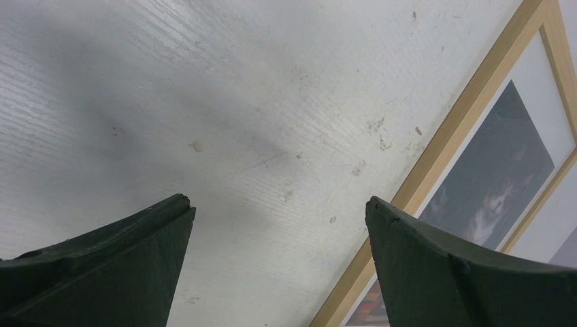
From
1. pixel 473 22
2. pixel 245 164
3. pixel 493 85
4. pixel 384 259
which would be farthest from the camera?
pixel 493 85

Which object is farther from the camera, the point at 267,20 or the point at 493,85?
the point at 493,85

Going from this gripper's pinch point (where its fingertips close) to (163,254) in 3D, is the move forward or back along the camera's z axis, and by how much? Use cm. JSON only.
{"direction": "back", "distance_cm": 3.5}

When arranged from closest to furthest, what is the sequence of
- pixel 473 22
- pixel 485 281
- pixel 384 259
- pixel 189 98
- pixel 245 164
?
pixel 485 281
pixel 384 259
pixel 189 98
pixel 245 164
pixel 473 22

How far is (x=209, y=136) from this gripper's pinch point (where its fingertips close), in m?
0.055

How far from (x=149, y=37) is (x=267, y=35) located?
5.8 cm

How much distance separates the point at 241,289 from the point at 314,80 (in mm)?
170

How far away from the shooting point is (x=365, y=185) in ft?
0.841

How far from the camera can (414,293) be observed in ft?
0.296

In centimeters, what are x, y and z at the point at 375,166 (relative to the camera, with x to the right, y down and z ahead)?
(7.6, -0.1, 25.3)

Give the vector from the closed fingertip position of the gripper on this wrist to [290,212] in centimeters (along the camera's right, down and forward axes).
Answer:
(0.8, 1.7, 7.7)

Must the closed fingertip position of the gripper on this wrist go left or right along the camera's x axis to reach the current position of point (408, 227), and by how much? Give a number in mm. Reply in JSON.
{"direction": "right", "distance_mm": 45}

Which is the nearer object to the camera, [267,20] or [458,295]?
[458,295]

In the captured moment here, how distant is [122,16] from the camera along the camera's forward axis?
125 millimetres

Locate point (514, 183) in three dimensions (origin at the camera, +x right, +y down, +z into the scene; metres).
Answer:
(0.314, 0.022, 0.401)

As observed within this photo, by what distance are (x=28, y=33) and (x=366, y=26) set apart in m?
0.171

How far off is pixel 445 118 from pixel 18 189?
0.312m

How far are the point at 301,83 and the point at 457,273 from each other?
0.139 meters

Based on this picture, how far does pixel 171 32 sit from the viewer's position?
0.136 metres

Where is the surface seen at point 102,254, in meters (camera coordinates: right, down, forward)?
(-0.050, 0.023, 0.078)

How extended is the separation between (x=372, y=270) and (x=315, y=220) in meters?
0.099

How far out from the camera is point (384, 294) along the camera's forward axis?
4.69 inches

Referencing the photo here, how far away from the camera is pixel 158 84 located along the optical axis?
143mm

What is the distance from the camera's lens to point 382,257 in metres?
0.122

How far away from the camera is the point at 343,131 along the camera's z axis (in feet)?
0.708

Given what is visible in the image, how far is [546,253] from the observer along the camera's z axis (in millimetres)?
649

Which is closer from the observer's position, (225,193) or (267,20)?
(267,20)
